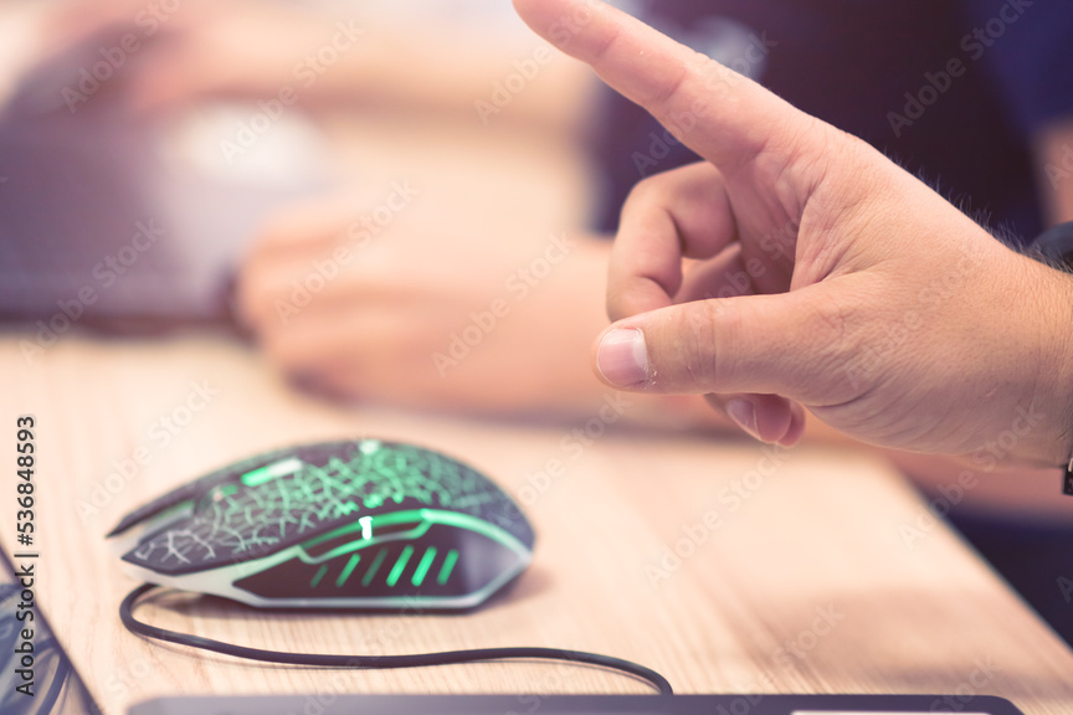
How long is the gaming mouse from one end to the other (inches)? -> Approximately 4.1 in.
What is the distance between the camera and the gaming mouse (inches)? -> Close to 10.6 in.
